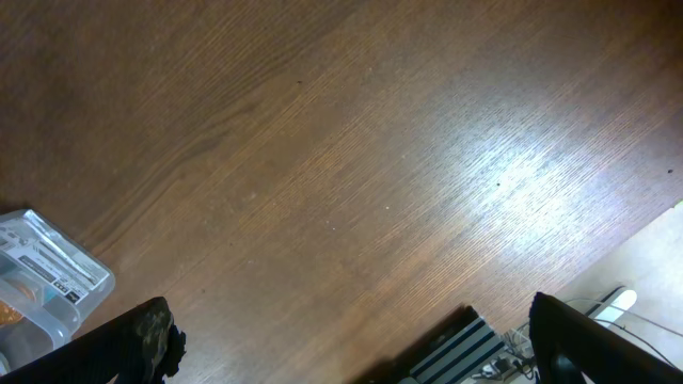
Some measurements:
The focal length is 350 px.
> What's the z-distance of the point at column 592, row 160 from the camera in cm? Leave out the unit.
36.1
> What's the z-distance of the point at column 476, row 189 from the camera in cm? Leave out the unit.
36.0
> What's the z-distance of the point at column 18, row 124 from the camera in cm? Leave out the unit.
31.0
> What's the z-distance of the point at column 353, row 155 from the camera in cm? Leave out the unit.
34.1
> What's the z-distance of the point at column 540, row 264 from the camera in cm? Leave out the unit.
38.9
